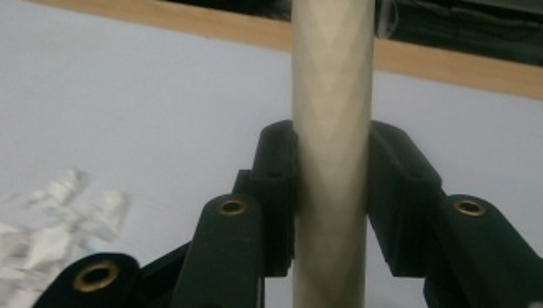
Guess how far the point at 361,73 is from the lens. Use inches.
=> 3.5 in.
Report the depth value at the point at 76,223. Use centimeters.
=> 26.3 cm.
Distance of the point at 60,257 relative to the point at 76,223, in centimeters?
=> 2.7 cm.
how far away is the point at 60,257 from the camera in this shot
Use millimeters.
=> 243 mm.
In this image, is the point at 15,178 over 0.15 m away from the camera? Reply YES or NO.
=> YES.
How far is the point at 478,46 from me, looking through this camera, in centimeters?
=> 150.6 cm.
